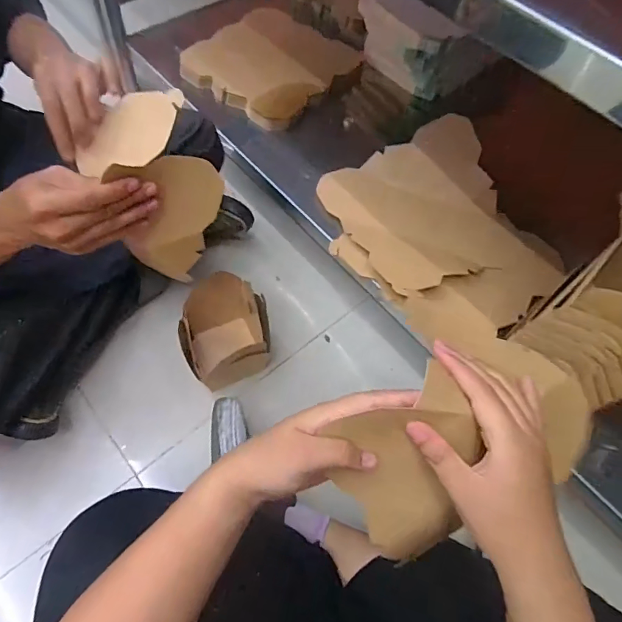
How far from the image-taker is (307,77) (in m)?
0.776

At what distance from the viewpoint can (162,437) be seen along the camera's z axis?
0.601 metres

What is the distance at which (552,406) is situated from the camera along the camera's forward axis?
0.420 metres

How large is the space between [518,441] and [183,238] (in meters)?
0.349

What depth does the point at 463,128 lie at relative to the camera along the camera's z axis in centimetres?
65.4

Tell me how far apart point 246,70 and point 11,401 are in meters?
0.620

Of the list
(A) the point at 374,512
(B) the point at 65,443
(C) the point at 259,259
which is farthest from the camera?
(C) the point at 259,259

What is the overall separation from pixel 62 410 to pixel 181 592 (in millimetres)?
372

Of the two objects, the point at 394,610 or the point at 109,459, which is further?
the point at 109,459

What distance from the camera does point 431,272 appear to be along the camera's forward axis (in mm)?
599

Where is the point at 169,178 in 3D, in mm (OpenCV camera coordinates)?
(-130, -120, 405)

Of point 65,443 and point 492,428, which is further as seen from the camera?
point 65,443

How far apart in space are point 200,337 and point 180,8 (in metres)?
0.707

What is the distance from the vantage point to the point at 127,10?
2.759 feet

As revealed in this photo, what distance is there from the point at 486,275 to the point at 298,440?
427 millimetres

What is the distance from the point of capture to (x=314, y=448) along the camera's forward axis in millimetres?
300

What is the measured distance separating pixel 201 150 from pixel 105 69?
200mm

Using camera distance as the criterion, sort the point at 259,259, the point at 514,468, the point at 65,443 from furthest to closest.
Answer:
the point at 259,259 → the point at 65,443 → the point at 514,468

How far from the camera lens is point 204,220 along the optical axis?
0.453 meters

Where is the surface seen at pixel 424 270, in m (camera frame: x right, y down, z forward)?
(0.143, -0.052, 0.599)

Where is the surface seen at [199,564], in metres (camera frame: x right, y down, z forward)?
(-0.077, 0.174, 0.303)

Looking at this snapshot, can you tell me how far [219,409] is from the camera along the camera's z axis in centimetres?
53.8

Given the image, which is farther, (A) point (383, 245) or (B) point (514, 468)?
(A) point (383, 245)
